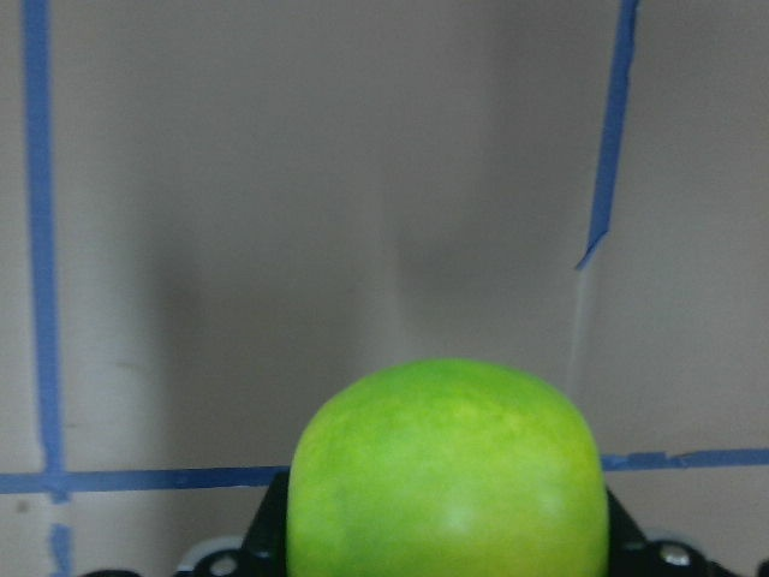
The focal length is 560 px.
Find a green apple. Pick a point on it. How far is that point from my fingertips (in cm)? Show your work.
Where the fingertips would meet: at (430, 490), depth: about 16.0 cm
Green apple: at (445, 468), depth: about 13.0 cm
Ahead = object depth - fingertip depth = 13.0 - 16.0 = -3.0 cm
Right of the fingertips: about 0.1 cm
Down from the fingertips: about -1.6 cm
Straight-line distance = sqrt(ahead^2 + right^2 + down^2) = sqrt((-3.0)^2 + 0.1^2 + (-1.6)^2) = 3.4 cm
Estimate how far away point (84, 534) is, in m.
0.253
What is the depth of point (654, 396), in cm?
28.1
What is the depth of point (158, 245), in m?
0.234
